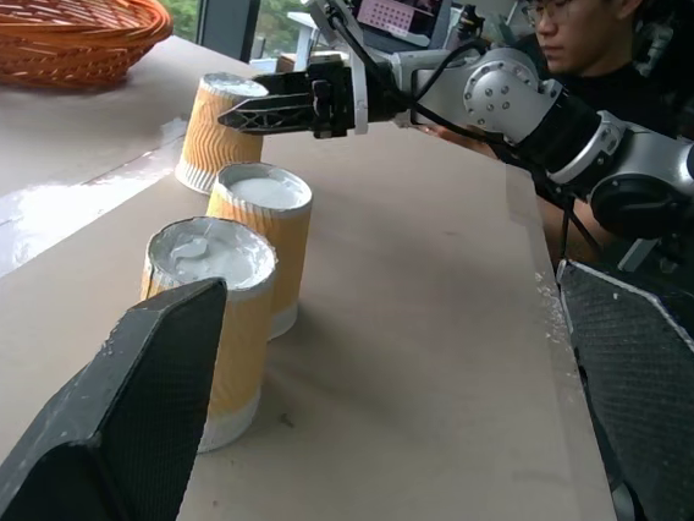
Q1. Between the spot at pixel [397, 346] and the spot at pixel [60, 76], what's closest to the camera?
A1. the spot at pixel [397, 346]

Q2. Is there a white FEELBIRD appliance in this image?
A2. nope

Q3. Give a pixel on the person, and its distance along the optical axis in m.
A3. [582, 31], 0.798 m

